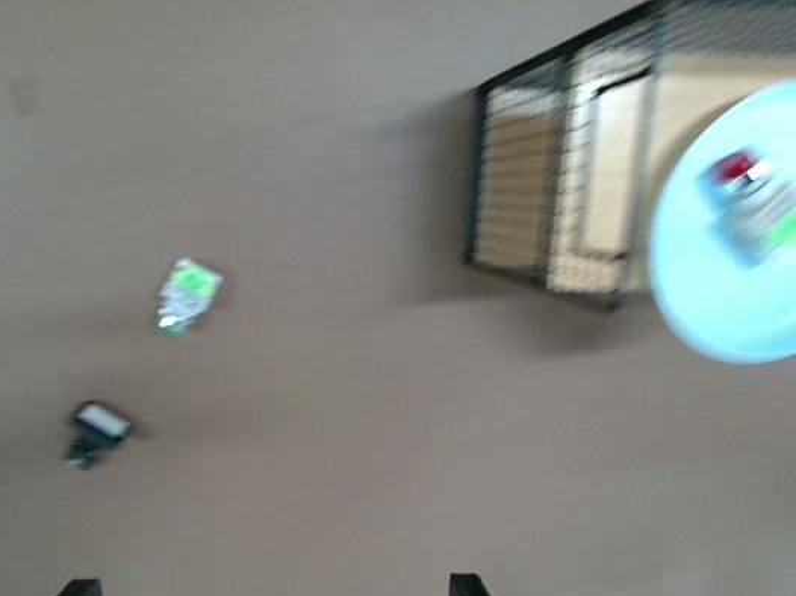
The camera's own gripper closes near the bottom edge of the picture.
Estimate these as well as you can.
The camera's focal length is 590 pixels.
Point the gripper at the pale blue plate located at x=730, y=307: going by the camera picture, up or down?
For pointing at the pale blue plate, the required shift in the wrist image is up.

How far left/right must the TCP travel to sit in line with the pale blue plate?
Taken left-right from the claw, the pale blue plate is located 306 mm right.

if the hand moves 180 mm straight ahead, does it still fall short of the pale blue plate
Yes.

